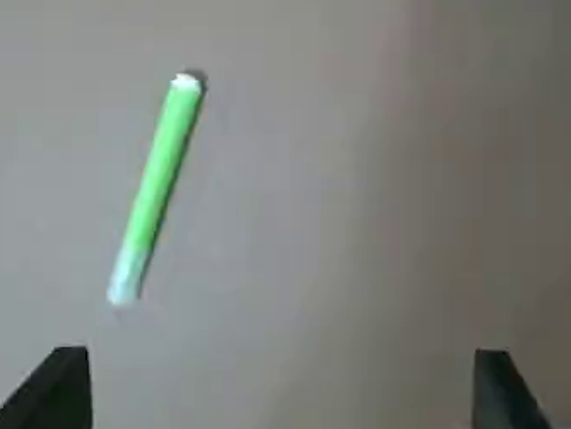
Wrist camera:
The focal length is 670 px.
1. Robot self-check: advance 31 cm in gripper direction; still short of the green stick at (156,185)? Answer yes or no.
no
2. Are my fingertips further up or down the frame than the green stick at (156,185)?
down
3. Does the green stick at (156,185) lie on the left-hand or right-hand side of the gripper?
left
